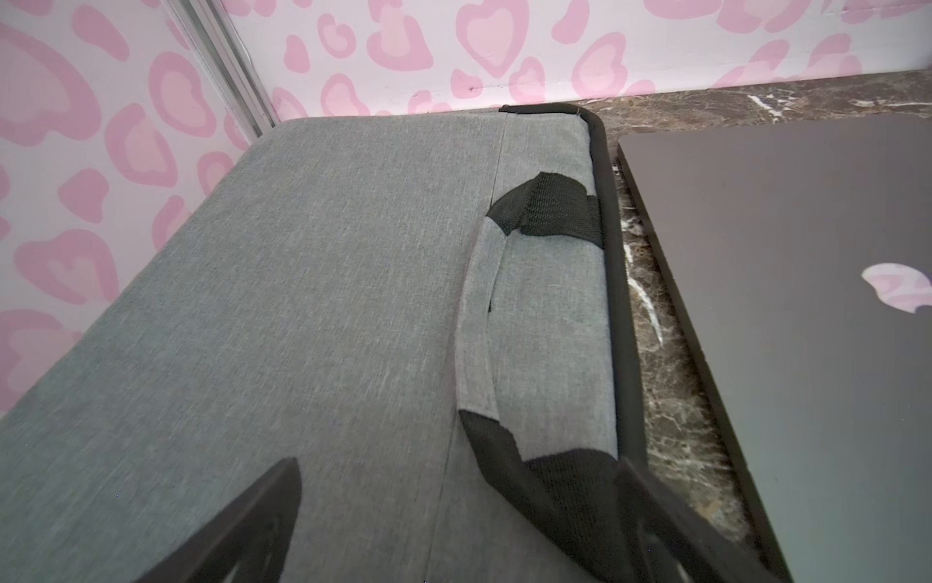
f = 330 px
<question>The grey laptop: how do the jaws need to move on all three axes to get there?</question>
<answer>21 cm to the right / 4 cm up / 14 cm forward.</answer>
